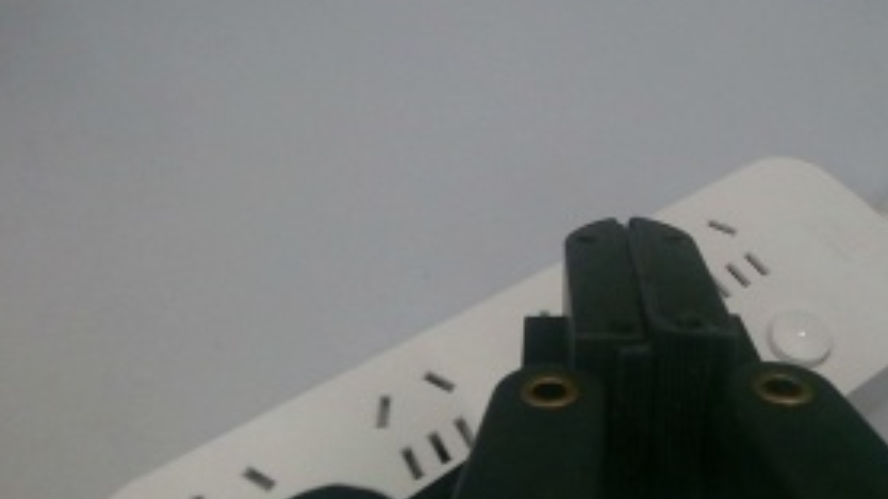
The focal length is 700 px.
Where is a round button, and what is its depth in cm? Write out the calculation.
Position in the image: (800, 334)
Endpoints: (768, 339), (832, 339)
Apparent span = 832 - 768 = 64 px
Real span ≈ 1.5 cm
Distance = focal length * real span / apparent span = 700 * 1.5 / 64 = 16.4 cm
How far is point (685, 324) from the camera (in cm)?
7.7
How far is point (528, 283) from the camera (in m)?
0.18
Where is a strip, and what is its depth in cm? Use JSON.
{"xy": [352, 439], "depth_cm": 15.1}
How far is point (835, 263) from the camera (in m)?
0.18
